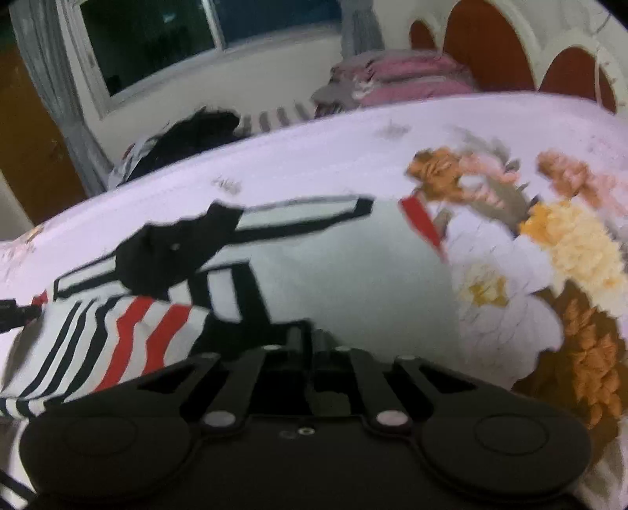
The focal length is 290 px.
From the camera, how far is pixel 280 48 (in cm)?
134.8

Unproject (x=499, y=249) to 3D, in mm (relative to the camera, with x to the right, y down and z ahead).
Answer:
(145, -12, 186)

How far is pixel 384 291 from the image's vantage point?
0.565ft

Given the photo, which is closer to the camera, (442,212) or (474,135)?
(442,212)

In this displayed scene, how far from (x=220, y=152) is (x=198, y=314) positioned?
1.048ft

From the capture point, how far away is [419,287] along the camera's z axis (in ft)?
0.552

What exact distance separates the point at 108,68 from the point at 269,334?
2049 millimetres

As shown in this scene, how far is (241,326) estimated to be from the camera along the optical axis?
180 millimetres

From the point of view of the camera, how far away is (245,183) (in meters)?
0.328

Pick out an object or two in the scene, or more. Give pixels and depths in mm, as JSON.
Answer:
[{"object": "red headboard", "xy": [490, 51], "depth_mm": 735}]

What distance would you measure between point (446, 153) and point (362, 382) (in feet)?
0.992

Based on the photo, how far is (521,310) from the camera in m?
0.149

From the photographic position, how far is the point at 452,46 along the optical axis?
0.941 metres

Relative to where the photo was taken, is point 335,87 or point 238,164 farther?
point 335,87

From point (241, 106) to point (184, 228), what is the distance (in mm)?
1566

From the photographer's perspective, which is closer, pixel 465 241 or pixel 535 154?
pixel 465 241

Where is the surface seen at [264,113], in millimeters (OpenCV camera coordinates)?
(-242, -878, 1513)

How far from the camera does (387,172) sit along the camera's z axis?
0.933 feet
